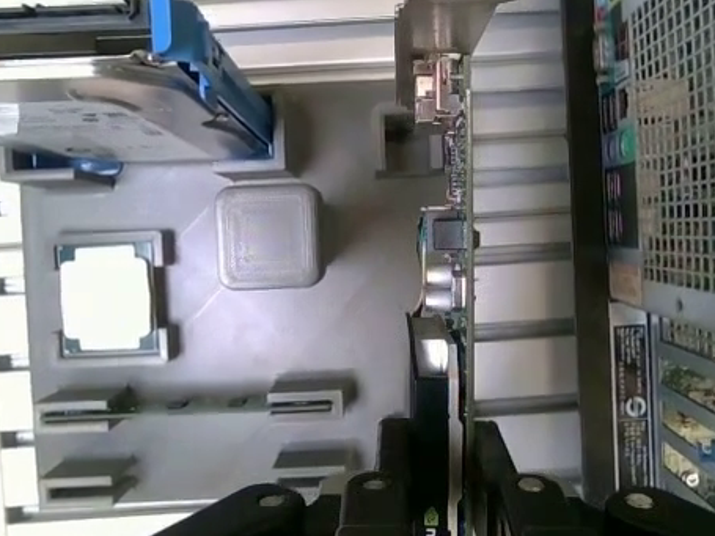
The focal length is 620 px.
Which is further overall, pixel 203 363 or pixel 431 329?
pixel 203 363

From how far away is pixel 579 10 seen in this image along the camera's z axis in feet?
0.932

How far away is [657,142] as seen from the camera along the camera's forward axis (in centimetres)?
23.1

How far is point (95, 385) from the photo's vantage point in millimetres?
320

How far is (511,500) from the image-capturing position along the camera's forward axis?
108 millimetres

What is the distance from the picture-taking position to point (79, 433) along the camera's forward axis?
0.322 meters

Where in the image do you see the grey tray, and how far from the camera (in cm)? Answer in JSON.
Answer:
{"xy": [349, 291], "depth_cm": 31.4}

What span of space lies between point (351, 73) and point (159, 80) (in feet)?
0.509

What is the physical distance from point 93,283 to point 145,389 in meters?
0.059

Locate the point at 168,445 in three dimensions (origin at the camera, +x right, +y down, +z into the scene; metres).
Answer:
(-0.095, 0.089, 0.321)

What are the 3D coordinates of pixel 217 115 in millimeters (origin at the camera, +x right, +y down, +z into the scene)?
(-47, -52, 213)

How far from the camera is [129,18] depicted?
0.526ft

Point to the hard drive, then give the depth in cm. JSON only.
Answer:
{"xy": [66, 101], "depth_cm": 19.2}

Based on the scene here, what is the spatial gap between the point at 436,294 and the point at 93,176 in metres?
0.202

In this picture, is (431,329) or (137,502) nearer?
(431,329)

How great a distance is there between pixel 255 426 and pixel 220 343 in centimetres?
4.5

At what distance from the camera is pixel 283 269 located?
0.303 m

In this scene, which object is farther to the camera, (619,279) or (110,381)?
(110,381)

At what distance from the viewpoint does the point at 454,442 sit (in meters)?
0.154
